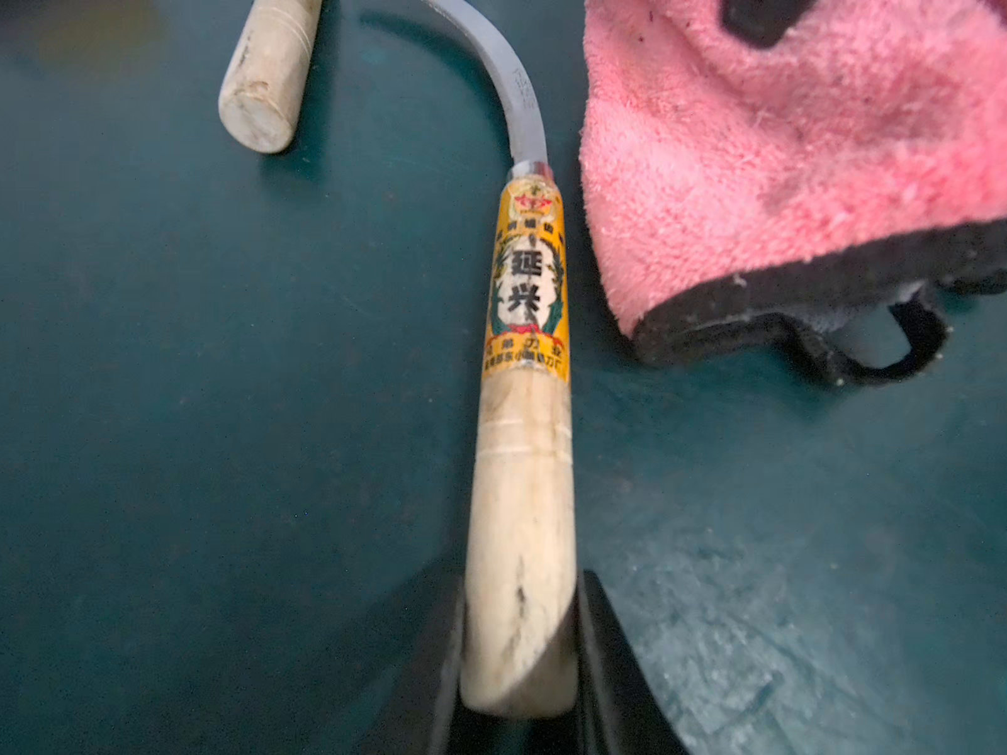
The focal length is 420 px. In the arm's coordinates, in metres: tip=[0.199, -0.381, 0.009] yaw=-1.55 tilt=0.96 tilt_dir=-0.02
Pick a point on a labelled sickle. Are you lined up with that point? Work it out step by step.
Labelled sickle: at (523, 497)
Spot straight below the gripper: (518, 607)
Error right in the picture ≈ -0.001 m
Error up in the picture ≈ 0.016 m
Picture right, in the arm's axes = (cos(yaw), sin(yaw)) = (cos(-1.55), sin(-1.55)) = (0.021, -1.000)
Picture up, in the arm's axes = (-sin(yaw), cos(yaw)) = (1.000, 0.021)
Move = error right × picture right + error up × picture up = -0.001 × (0.021, -1.000) + 0.016 × (1.000, 0.021) = (0.016, 0.001) m
Goal = tip + move = (0.199, -0.381) + (0.016, 0.001) = (0.215, -0.380) m
Distance to move = √(0.016² + 0.001²) = 0.016 m
Lined up (within 0.02 m)? 0.016 < 0.02, so yes
